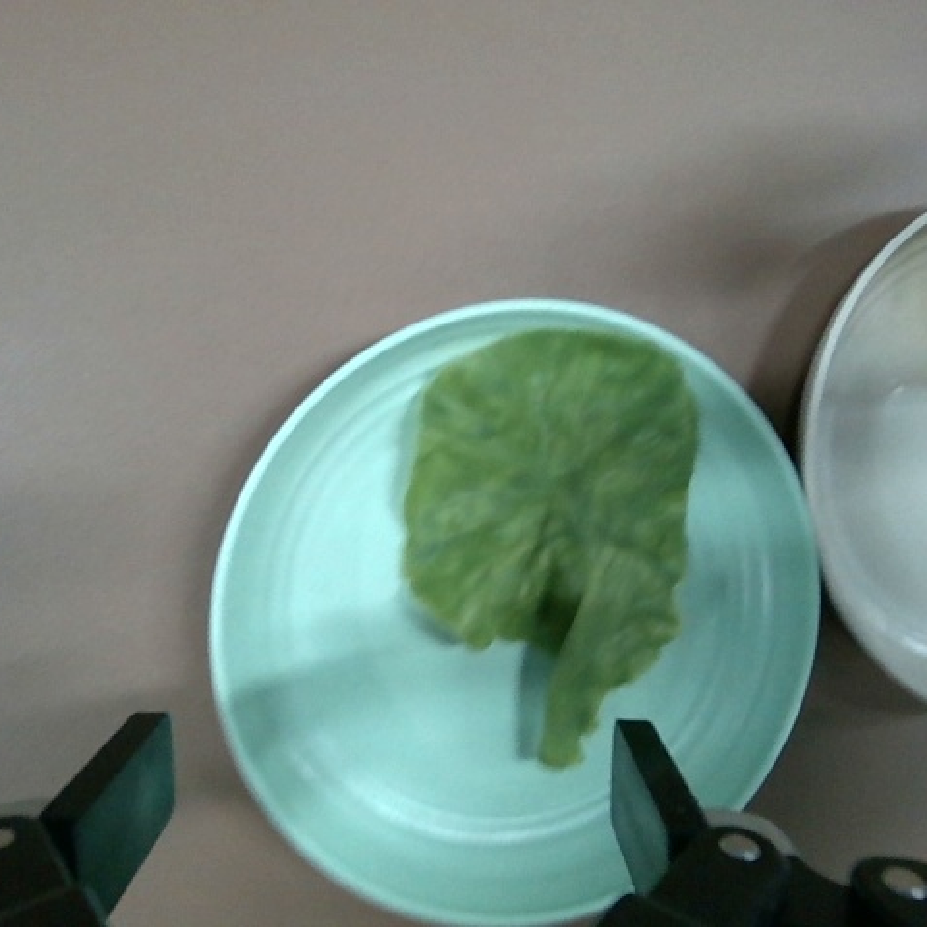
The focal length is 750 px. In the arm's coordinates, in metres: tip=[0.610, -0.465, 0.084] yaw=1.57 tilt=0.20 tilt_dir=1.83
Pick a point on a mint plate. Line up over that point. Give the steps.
Mint plate: pixel (321, 640)
Where the gripper would land: (361, 656)
Offset right in the image ≈ -0.012 m
Offset up in the image ≈ 0.007 m
Image right, in the arm's axes = (cos(yaw), sin(yaw)) = (cos(1.57), sin(1.57)) = (0.001, 1.000)
Image up, in the arm's axes = (-sin(yaw), cos(yaw)) = (-1.000, 0.001)
Move = offset right · image right + offset up · image up = -0.012 · (0.001, 1.000) + 0.007 · (-1.000, 0.001) = (-0.007, -0.012) m
New position = tip + move = (0.610, -0.465) + (-0.007, -0.012) = (0.603, -0.477) m
Length of the move = √((-0.007)² + (-0.012)²) = 0.014 m
Lined up before the move (within 0.02 m)? 0.014 < 0.02, so yes
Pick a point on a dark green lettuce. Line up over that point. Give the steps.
Dark green lettuce: pixel (551, 503)
Where the gripper would land: (361, 656)
Offset right in the image ≈ 0.064 m
Offset up in the image ≈ 0.048 m
Image right, in the arm's axes = (cos(yaw), sin(yaw)) = (cos(1.57), sin(1.57)) = (0.001, 1.000)
Image up, in the arm's axes = (-sin(yaw), cos(yaw)) = (-1.000, 0.001)
Move = offset right · image right + offset up · image up = 0.064 · (0.001, 1.000) + 0.048 · (-1.000, 0.001) = (-0.048, 0.064) m
New position = tip + move = (0.610, -0.465) + (-0.048, 0.064) = (0.562, -0.401) m
Length of the move = √((-0.048)² + 0.064²) = 0.080 m
Lined up before the move (within 0.02 m)? 0.080 ≥ 0.02, so no
